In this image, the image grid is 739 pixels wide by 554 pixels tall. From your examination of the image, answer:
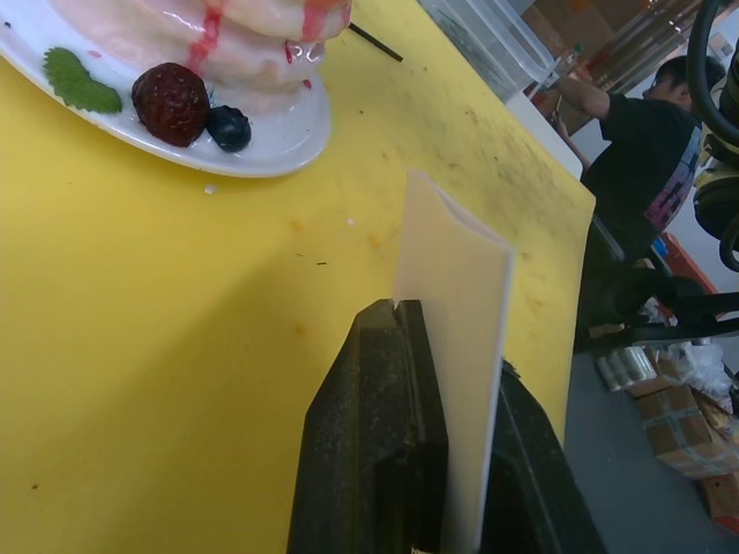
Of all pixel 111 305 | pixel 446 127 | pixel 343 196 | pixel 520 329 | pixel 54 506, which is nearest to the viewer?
pixel 54 506

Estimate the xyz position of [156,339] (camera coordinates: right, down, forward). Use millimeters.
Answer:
(-50, 14, 106)

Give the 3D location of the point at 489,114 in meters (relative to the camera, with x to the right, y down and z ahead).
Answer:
(0.098, -0.137, 0.377)

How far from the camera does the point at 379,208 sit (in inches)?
7.69

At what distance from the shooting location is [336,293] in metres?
0.151

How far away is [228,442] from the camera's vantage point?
0.104 meters

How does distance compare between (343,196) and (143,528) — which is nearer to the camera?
(143,528)

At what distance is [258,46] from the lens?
0.126 m

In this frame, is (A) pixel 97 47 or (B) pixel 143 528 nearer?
(B) pixel 143 528

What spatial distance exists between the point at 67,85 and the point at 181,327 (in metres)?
0.064

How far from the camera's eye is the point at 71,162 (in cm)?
11.4

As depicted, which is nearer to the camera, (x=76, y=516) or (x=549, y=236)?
(x=76, y=516)

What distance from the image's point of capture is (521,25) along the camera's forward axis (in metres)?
0.519

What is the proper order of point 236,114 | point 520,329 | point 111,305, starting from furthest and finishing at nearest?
1. point 520,329
2. point 236,114
3. point 111,305

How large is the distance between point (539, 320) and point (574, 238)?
0.448 ft

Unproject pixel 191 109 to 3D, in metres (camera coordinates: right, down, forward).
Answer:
(-0.048, -0.045, 0.120)

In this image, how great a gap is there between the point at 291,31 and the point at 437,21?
0.376 metres

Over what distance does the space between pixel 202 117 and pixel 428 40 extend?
315 mm

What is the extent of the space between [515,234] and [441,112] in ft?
0.322

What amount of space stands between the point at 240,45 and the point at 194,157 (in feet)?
0.109

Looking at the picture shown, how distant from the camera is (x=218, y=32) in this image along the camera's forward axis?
0.388 feet

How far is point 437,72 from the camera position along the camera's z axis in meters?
0.347

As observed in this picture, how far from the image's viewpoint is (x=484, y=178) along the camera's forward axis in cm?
29.6
